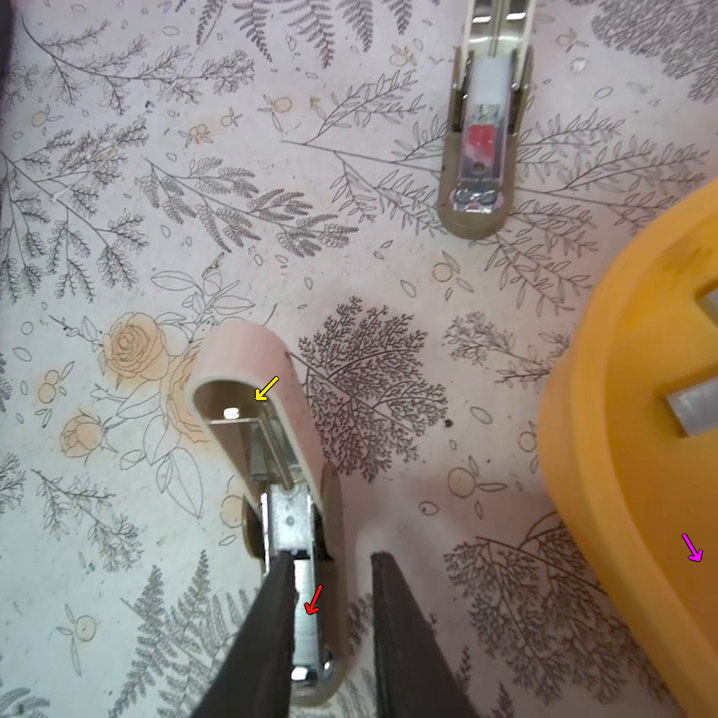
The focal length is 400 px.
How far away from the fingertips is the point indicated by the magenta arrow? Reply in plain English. I'd put it at 111 millimeters.
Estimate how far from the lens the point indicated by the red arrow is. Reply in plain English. Roughly 116 millimeters.
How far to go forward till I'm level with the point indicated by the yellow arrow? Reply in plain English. Approximately 14 millimeters.
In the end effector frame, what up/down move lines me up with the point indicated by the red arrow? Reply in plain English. Moving 28 millimeters down aligns it.
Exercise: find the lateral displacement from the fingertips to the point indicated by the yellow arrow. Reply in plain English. 16 millimeters left to line up with the point indicated by the yellow arrow.
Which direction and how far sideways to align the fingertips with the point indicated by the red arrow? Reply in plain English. 6 millimeters left.
